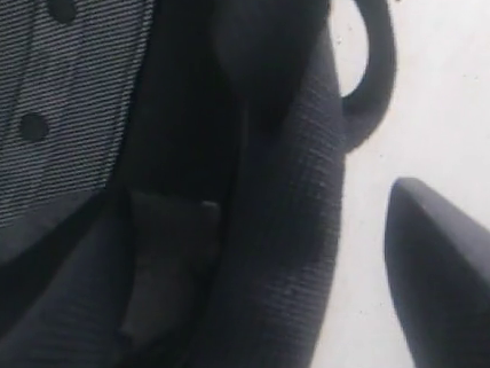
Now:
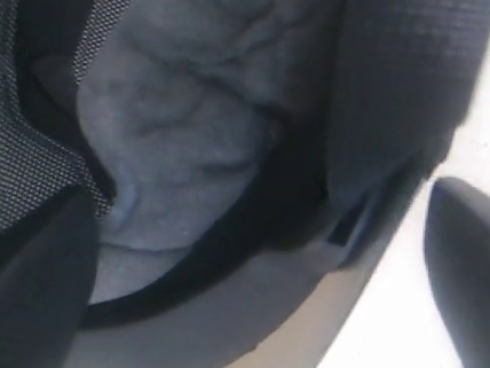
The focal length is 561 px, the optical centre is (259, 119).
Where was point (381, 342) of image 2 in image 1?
out of view
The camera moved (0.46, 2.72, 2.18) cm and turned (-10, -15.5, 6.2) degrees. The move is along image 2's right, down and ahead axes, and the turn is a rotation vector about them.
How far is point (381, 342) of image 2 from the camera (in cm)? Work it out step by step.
In image 1: out of view, so can't triangulate
Depth ≈ 26.0 cm
